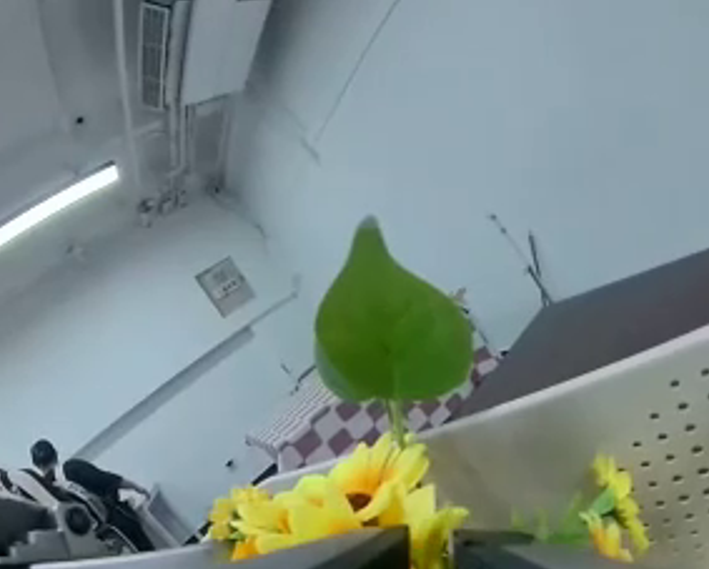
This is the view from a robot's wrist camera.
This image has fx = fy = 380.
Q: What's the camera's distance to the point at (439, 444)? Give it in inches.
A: 6.7 inches
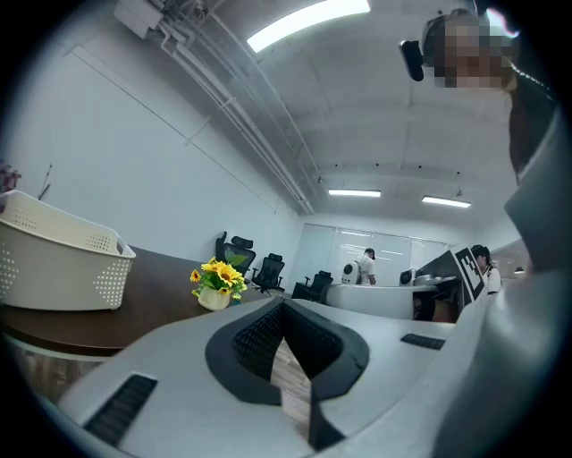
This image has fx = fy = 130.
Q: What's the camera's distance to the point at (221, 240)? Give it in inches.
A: 82.8 inches
